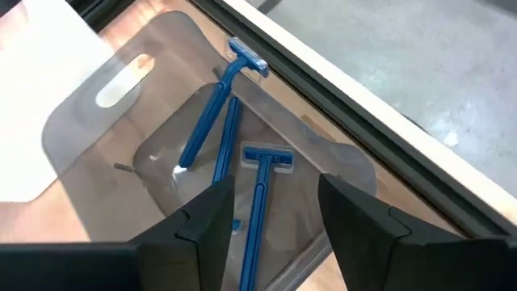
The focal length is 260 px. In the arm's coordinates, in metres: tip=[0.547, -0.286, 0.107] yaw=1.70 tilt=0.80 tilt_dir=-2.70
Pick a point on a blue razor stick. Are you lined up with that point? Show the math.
Blue razor stick: at (248, 61)
Going straight down, the gripper lands at: (310, 217)
Gap right in the image ≈ -0.028 m
Gap up in the image ≈ 0.100 m
Image right, in the arm's axes = (cos(yaw), sin(yaw)) = (cos(1.70), sin(1.70)) = (-0.129, 0.992)
Image up, in the arm's axes = (-sin(yaw), cos(yaw)) = (-0.992, -0.129)
Move = gap right × image right + gap up × image up = -0.028 × (-0.129, 0.992) + 0.100 × (-0.992, -0.129) = (-0.096, -0.041) m
Goal = tip + move = (0.547, -0.286) + (-0.096, -0.041) = (0.451, -0.327) m
Distance to move = √((-0.096)² + (-0.041)²) = 0.104 m
Lined up (within 0.02 m)? 0.104 ≥ 0.02, so no
